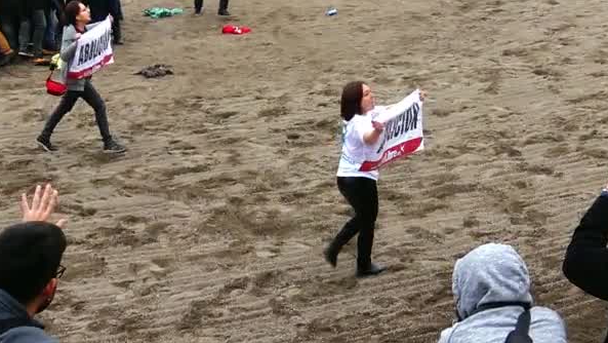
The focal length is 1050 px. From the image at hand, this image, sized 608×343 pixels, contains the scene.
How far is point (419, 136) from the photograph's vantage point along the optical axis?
7615mm

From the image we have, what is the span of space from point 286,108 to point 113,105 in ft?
6.80

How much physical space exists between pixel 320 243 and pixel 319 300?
95 centimetres

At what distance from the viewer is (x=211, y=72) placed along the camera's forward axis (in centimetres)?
1325

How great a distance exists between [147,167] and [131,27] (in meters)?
5.62

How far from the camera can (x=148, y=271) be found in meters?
8.31

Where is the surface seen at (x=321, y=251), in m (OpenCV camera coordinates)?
(0.14, 0.64, 8.52)

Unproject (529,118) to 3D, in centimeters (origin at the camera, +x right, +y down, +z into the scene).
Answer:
(238, -55, 1094)

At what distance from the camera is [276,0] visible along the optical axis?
54.2 feet

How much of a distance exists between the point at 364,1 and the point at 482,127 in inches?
226

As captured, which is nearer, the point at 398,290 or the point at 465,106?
the point at 398,290

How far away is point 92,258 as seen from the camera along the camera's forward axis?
8.54m

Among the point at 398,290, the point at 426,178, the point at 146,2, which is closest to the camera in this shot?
the point at 398,290

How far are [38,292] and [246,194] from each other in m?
6.15

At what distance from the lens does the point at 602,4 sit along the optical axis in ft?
49.6

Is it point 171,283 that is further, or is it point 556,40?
point 556,40

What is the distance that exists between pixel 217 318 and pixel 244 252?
1069mm

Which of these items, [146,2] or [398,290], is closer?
[398,290]

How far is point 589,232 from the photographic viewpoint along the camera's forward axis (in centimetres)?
350

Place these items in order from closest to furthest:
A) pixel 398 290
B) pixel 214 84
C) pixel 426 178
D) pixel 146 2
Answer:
1. pixel 398 290
2. pixel 426 178
3. pixel 214 84
4. pixel 146 2

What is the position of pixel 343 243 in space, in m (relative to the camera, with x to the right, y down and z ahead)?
(0.31, 0.55, 8.12)

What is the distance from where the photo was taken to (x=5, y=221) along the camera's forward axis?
30.7 feet

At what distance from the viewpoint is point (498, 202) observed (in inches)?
358
